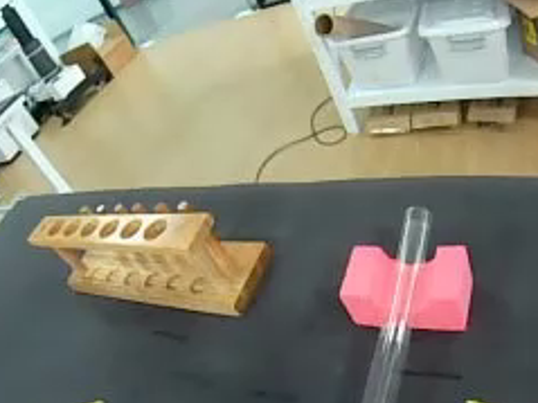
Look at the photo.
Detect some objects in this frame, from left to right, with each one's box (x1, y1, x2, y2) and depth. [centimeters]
1. wooden test tube rack: [29, 205, 270, 315], 36.4 cm
2. brown cardboard box: [61, 20, 137, 79], 378.7 cm
3. pink foam block: [340, 245, 473, 331], 28.1 cm

